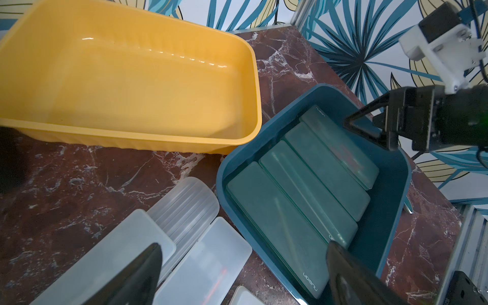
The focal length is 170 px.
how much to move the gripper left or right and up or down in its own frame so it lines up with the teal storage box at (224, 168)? Move 26 millimetres left and 40 millimetres down.
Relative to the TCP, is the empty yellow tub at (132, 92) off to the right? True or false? False.
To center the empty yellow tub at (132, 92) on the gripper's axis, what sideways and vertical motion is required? It's 204 millimetres left and 37 millimetres up.
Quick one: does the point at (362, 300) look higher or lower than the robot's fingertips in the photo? In the photo, the point at (362, 300) appears lower than the robot's fingertips.
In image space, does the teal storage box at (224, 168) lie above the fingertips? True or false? True.
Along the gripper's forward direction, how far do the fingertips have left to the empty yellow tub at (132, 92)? 263 millimetres.
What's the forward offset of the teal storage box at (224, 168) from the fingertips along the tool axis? Around 140 millimetres to go.
